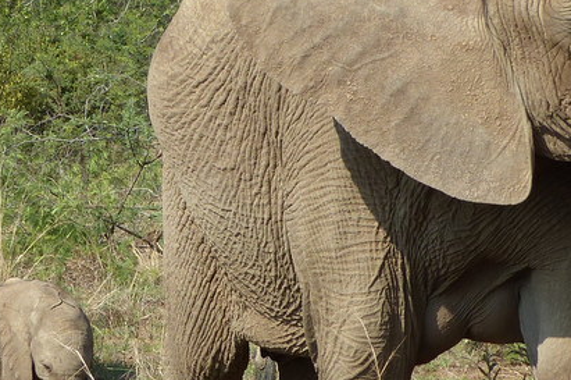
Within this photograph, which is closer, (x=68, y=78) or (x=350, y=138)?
(x=350, y=138)

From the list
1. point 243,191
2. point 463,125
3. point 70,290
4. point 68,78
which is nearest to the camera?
point 463,125

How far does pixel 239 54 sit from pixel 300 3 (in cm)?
161

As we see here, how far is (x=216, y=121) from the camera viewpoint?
12.2 m

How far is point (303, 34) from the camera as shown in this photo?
10.4 meters

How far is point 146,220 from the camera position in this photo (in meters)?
24.4

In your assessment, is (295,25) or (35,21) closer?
(295,25)

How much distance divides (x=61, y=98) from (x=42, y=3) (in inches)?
114

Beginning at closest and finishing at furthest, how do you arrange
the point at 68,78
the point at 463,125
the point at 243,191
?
the point at 463,125 → the point at 243,191 → the point at 68,78

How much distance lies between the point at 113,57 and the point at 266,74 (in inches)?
611

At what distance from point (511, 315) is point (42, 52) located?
19351 millimetres

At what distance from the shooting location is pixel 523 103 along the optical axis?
9.49 metres

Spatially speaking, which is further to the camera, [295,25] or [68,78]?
[68,78]

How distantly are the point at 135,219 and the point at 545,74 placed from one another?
15161 mm

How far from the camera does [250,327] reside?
12.7 meters

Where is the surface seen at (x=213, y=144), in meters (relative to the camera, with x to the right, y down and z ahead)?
(-0.28, -0.17, 12.26)

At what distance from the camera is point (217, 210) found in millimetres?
12405

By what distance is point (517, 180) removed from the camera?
9.38m

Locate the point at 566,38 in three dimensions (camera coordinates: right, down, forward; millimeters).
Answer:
(805, -434, 9263)

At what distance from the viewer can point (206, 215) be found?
1265 cm

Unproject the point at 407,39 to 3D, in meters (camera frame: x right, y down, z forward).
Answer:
(0.37, -0.46, 9.89)

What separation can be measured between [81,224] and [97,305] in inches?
81.6

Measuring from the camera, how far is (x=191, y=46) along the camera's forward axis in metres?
12.7
